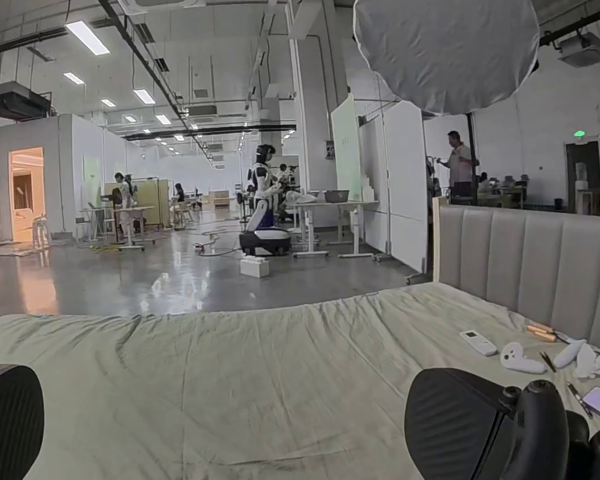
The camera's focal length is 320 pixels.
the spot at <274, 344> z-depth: 95.6 centimetres
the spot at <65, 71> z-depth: 556.3 centimetres
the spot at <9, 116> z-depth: 471.7 centimetres
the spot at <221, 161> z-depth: 720.5 centimetres
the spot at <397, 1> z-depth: 108.1 centimetres
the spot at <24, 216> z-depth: 544.7 centimetres
